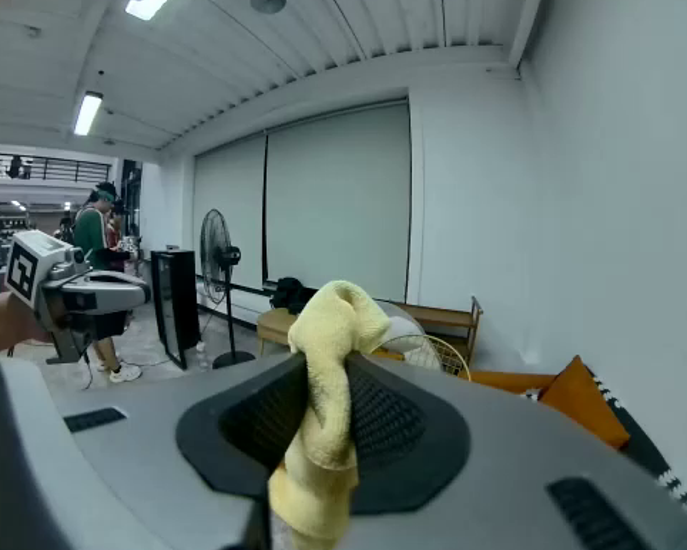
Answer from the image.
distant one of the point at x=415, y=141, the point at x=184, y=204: point at x=184, y=204
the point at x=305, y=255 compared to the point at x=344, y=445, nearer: point at x=344, y=445
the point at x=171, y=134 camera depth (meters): 2.61
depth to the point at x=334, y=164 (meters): 2.09
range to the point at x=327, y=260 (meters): 2.33
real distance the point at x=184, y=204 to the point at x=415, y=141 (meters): 3.78
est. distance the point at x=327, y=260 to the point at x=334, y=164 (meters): 1.04
